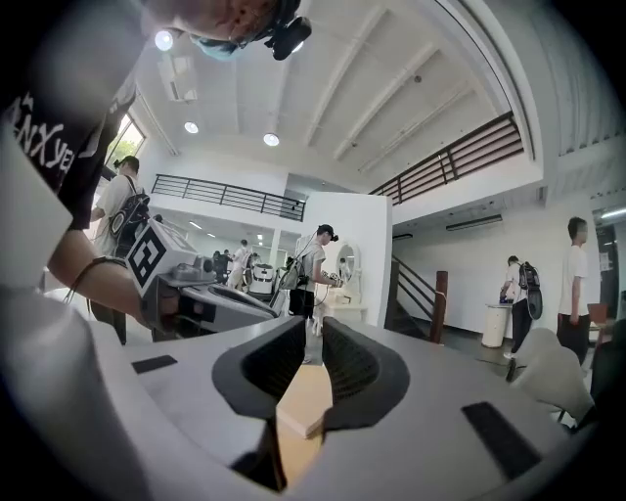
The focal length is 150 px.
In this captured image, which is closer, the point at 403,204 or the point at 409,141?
the point at 403,204

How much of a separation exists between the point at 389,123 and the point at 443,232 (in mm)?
4145

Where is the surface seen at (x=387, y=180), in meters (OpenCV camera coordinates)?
(3.774, -3.469, 6.719)

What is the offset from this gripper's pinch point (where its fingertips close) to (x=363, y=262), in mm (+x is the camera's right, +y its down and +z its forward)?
(612, 124, 1648)

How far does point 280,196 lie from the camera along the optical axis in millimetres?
5421

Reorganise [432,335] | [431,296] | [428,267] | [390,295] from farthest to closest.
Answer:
[428,267]
[431,296]
[432,335]
[390,295]

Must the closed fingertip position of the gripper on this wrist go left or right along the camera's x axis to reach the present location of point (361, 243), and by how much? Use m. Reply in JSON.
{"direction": "right", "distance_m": 0.624}

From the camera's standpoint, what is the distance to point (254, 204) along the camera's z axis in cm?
515.5

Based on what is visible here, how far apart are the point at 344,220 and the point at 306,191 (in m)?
4.776

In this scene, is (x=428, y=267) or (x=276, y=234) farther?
(x=276, y=234)

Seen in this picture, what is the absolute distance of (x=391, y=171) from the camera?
608.6 cm

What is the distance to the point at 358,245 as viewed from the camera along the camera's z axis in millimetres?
1923

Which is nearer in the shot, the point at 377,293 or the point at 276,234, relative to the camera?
the point at 377,293

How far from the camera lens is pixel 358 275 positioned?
1.751m

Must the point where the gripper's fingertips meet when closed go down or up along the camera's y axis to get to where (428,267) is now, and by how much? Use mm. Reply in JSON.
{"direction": "down", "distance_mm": 444}

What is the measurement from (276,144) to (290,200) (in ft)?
6.963

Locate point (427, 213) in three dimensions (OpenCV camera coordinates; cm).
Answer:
(219.4, -66.6, 240.0)

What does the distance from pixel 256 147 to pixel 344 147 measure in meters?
3.615

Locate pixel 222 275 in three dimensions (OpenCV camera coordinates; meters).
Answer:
(-2.656, 0.789, 3.863)

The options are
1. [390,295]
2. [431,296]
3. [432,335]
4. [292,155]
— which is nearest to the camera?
[390,295]

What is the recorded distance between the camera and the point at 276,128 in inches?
186.01

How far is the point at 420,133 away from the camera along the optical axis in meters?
3.791

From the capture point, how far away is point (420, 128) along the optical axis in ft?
11.815

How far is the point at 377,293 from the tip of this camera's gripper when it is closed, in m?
1.559

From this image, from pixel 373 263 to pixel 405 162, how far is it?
637.6 cm

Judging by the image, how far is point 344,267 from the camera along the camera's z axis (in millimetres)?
2105

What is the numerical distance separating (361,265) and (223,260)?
381.8 centimetres
